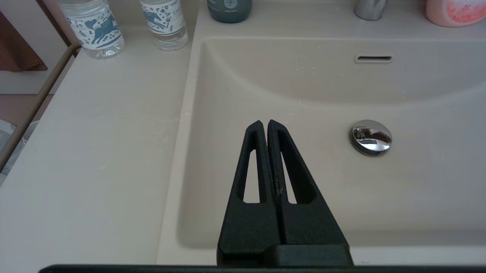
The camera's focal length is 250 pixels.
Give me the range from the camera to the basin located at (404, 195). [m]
Around 0.372 meters.
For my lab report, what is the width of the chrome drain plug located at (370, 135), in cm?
Probably around 6.7 centimeters.
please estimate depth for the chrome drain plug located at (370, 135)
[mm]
That's 421 millimeters.
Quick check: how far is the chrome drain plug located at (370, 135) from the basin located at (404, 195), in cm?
About 10.8 centimeters.
